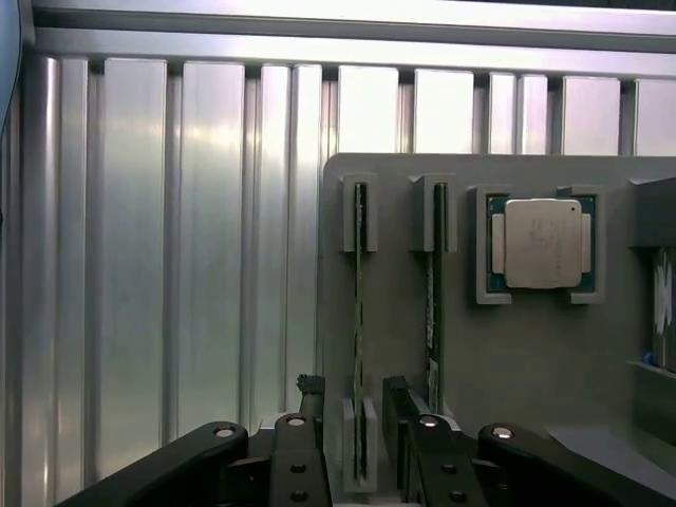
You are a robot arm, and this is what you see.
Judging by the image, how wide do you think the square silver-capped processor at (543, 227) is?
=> 3.7 centimeters
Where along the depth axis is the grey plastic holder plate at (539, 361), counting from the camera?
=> 21.3 centimeters
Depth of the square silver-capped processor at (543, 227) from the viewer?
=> 19.8 centimeters
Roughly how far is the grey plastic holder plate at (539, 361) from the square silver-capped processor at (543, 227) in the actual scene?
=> 7.0 centimeters
